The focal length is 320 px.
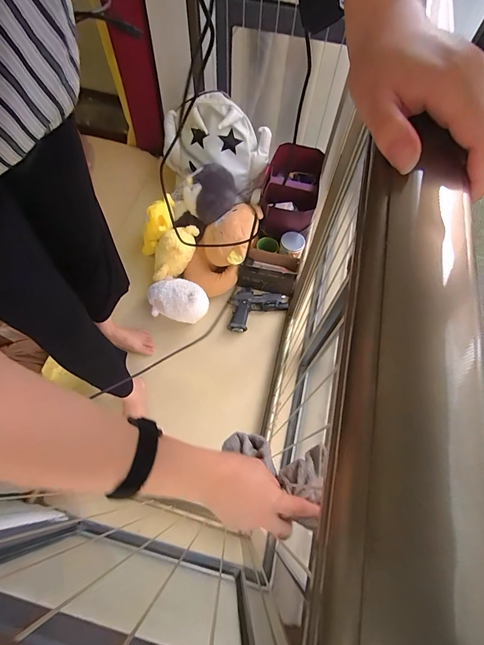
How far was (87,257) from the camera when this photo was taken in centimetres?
76.5

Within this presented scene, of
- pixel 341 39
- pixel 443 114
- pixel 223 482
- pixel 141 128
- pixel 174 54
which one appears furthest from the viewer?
pixel 141 128

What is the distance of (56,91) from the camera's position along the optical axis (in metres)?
0.29

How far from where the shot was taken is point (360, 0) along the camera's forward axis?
0.682ft

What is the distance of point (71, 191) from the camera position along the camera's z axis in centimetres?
64.5

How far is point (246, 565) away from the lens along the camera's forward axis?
32.66 inches

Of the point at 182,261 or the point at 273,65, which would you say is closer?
the point at 182,261

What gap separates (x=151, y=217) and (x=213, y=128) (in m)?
0.38

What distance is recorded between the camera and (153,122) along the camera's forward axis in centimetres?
139.1

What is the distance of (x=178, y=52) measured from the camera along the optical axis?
3.576 ft

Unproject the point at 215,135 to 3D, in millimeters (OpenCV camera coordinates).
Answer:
(-93, -652, 1121)

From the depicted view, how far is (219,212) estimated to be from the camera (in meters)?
1.08

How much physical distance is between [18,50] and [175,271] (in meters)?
0.87

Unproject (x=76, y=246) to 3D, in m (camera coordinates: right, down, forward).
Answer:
(-0.365, -0.167, 0.712)

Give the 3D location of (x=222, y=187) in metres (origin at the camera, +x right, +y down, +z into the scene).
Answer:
(-0.065, -0.454, 1.085)

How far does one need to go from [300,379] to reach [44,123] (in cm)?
92.6

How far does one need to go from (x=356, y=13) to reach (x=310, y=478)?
427mm

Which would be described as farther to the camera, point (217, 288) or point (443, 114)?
point (217, 288)

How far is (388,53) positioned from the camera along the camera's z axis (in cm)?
19.0

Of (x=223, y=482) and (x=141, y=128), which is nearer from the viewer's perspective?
(x=223, y=482)

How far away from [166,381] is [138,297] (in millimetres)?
848

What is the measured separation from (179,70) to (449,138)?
1.28 m

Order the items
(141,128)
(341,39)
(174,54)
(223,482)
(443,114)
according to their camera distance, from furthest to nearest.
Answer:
1. (141,128)
2. (174,54)
3. (341,39)
4. (223,482)
5. (443,114)
